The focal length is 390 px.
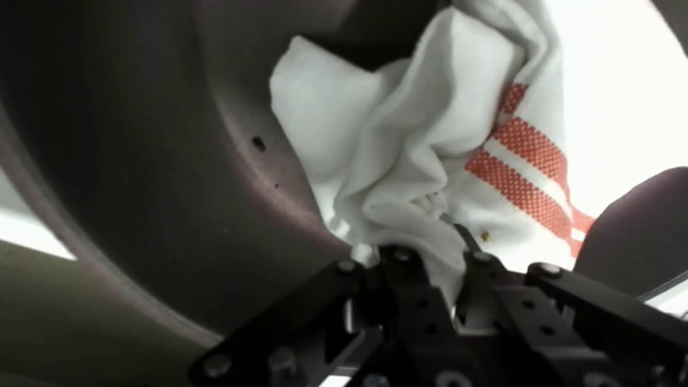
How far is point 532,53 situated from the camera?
144 millimetres

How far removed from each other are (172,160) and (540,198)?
5.62 inches

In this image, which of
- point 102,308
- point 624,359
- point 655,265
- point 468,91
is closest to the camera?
point 624,359

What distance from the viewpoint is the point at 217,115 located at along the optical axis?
0.160m

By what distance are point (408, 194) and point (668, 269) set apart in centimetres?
14.5

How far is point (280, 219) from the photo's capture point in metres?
0.195

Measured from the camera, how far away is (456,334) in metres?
0.087

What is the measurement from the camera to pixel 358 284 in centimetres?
11.3

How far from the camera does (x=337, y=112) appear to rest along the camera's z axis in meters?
0.157

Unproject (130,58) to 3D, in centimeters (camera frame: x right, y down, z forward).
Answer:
(-7.0, -4.4, 12.9)

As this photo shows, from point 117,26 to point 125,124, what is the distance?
0.031 metres

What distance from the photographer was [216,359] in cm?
8.3

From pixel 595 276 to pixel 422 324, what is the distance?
0.528ft

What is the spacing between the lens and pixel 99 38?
4.70 inches

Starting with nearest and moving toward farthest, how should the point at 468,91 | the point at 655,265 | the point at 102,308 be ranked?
the point at 468,91 < the point at 655,265 < the point at 102,308

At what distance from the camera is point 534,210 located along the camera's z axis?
153 millimetres

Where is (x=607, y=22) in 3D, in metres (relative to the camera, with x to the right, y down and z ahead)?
(0.092, -0.060, 0.138)

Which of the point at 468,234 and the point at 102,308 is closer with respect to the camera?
the point at 468,234

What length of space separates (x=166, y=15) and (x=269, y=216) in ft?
0.311

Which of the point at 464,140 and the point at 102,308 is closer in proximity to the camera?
the point at 464,140

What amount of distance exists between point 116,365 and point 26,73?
189.5 cm

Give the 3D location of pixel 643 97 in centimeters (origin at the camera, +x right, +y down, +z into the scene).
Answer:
(11.3, -3.7, 15.0)

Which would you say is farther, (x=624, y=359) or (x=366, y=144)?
(x=366, y=144)
